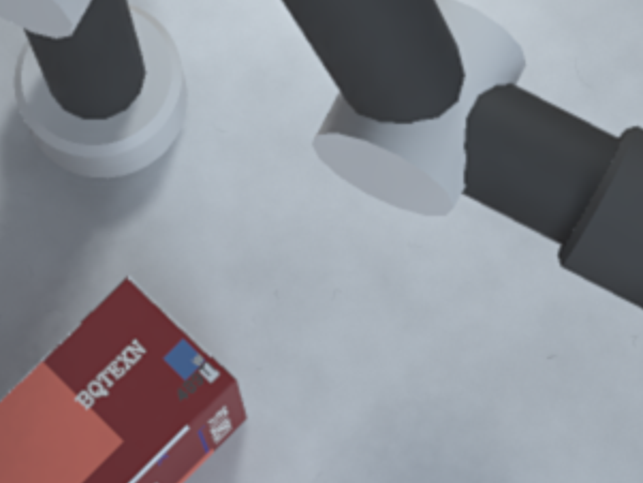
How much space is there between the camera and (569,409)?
2.565 ft

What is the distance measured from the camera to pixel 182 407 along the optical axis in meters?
0.708

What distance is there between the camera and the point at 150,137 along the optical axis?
79.0 centimetres

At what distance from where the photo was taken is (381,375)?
78.8 cm

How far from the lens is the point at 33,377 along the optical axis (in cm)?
71.2

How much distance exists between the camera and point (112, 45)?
729mm

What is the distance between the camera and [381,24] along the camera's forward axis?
1.908 feet
